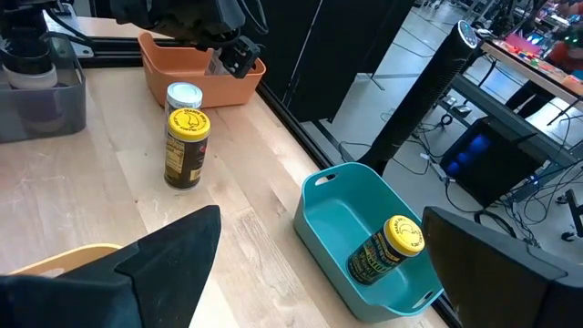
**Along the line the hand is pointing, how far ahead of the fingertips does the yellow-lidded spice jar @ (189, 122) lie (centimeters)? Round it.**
Around 25 cm forward.

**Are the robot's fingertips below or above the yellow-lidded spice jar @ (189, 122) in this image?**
The robot's fingertips appear below the yellow-lidded spice jar @ (189, 122) in the image.

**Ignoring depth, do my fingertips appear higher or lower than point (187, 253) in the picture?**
The fingertips are higher in the picture.

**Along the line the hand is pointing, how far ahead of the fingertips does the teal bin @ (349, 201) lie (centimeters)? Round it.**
Around 34 cm forward.

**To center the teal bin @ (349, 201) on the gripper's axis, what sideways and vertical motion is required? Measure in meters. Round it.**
The gripper should go 0.08 m right and 0.17 m down.

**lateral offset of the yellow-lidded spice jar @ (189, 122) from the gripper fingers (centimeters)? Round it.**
Something like 14 cm left.

